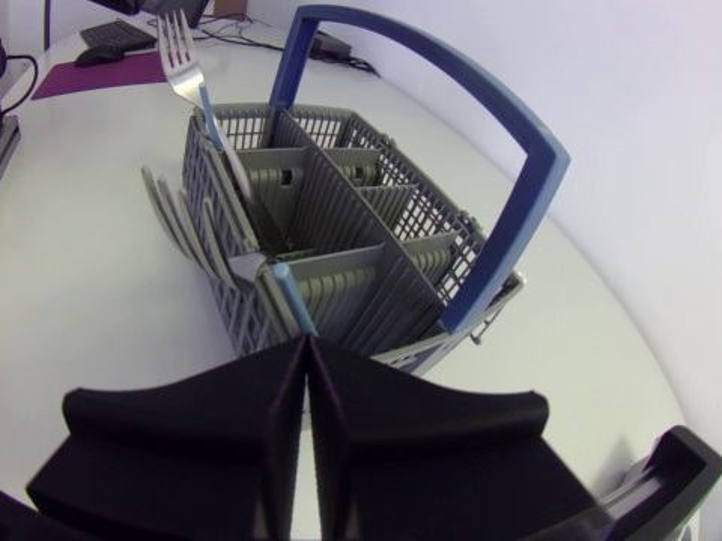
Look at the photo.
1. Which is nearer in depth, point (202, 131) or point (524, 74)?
point (202, 131)
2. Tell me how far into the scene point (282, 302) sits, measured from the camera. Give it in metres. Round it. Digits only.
0.13
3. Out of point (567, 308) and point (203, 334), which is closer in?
point (203, 334)
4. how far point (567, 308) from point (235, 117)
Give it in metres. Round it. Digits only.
0.47
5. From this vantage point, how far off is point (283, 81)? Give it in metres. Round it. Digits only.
0.23
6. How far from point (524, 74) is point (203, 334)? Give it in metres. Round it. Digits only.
0.75
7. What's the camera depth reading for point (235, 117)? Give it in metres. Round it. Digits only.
0.24
